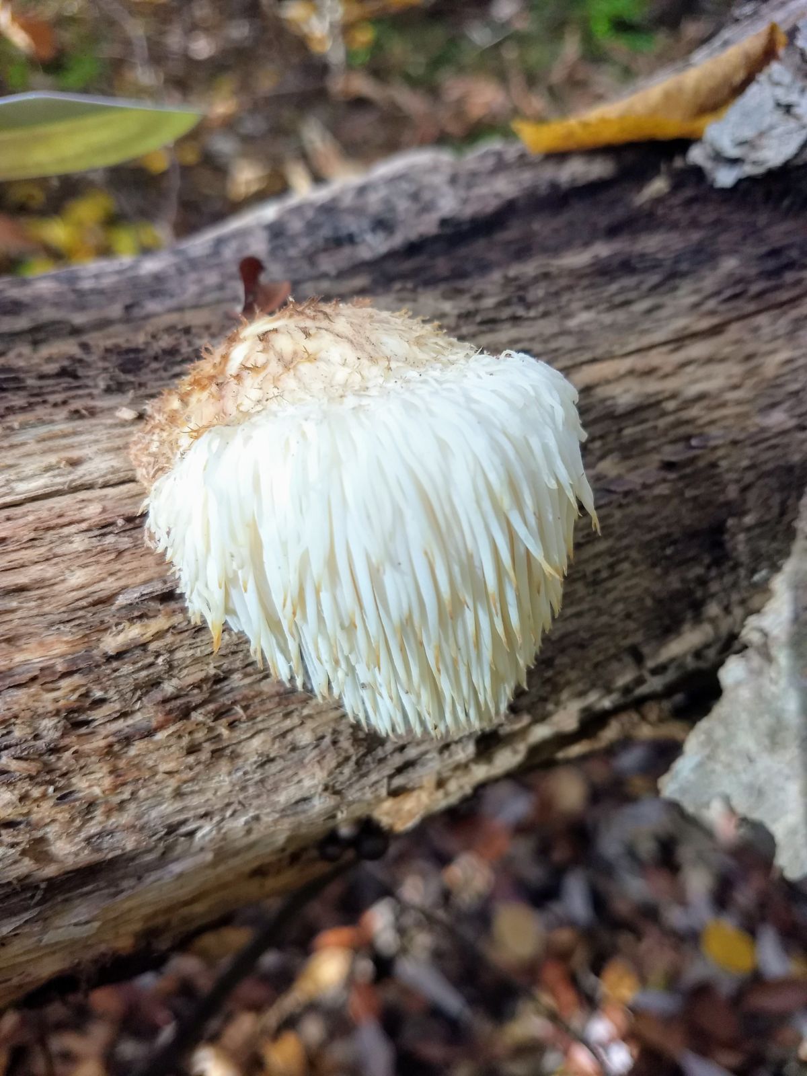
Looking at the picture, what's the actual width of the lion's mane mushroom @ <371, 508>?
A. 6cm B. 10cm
B

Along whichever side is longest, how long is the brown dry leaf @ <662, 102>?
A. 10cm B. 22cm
A

